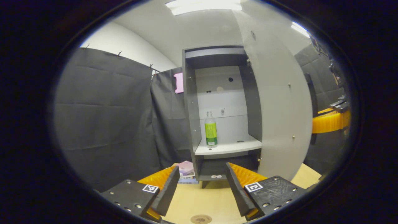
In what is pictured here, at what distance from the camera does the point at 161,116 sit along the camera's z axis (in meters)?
1.178

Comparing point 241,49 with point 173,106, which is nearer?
point 241,49

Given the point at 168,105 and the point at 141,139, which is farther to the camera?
the point at 168,105

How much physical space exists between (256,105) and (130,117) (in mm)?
1155

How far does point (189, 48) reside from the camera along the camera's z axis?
48.2cm

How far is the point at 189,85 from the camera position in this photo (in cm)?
54.8

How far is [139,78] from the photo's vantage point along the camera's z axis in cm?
107.6

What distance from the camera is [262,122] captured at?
1.368 feet

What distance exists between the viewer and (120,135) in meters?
0.758

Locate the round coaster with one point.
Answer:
(200, 218)

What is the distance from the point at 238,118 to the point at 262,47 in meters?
0.580

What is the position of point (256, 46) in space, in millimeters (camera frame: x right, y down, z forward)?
(272, -355, 305)

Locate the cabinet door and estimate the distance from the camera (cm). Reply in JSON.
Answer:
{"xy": [279, 112], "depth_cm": 27.0}

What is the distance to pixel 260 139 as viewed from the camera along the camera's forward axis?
0.461 meters

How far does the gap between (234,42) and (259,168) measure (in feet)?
8.594

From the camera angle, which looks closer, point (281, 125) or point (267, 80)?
point (281, 125)

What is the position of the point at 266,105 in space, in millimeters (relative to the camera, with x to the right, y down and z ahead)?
(308, -36, 371)

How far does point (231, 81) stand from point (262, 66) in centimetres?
40.7

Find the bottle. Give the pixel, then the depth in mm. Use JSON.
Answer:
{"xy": [210, 130], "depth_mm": 536}

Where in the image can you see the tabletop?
(202,199)

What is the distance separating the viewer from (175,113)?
1169 millimetres
